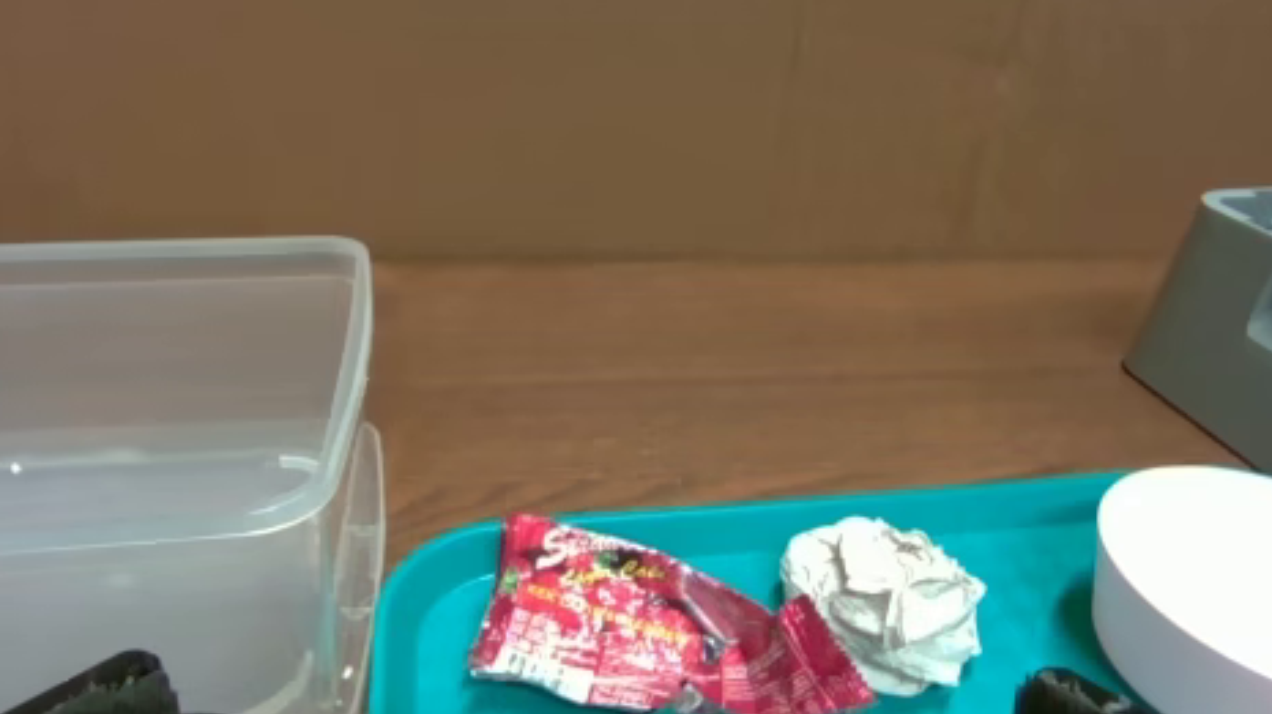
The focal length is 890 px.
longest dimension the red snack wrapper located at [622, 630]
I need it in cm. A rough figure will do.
Approximately 13 cm
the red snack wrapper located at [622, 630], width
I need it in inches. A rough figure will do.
Approximately 2 in
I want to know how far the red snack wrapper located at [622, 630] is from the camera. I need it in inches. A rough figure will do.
Approximately 12 in
